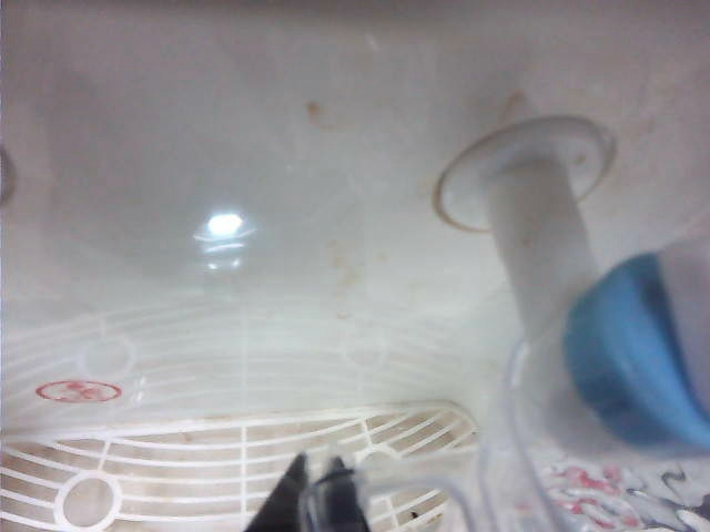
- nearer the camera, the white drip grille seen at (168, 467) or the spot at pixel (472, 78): The spot at pixel (472, 78).
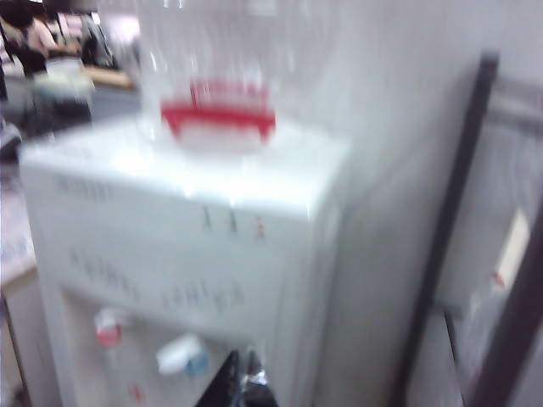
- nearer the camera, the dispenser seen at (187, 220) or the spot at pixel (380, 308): The dispenser seen at (187, 220).
